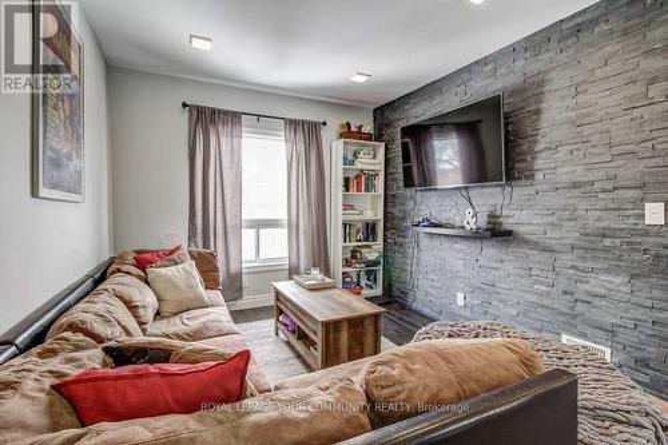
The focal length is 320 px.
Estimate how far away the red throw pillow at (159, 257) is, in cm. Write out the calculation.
Opposite edges: (135, 261), (181, 249)
Actual size ~ 38.5 cm
Size in the image = sqrt((181 - 135)**2 + (261 - 249)**2) = 48 px
Distance from the camera = focal length * actual size / size in the image = 320 * 38.5 / 48 = 256.7 cm
